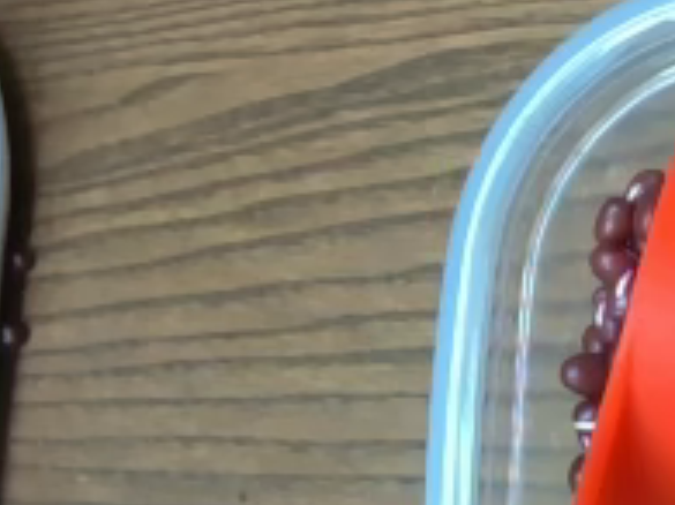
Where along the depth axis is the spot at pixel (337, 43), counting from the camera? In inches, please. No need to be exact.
11 inches.

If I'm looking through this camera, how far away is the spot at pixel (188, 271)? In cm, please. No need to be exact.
29 centimeters.

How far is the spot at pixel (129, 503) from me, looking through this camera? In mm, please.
284 millimeters.

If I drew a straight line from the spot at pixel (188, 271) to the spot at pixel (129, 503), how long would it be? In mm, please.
58 millimeters.

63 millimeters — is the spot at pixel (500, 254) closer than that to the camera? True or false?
False.

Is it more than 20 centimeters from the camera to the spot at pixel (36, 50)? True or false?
True.

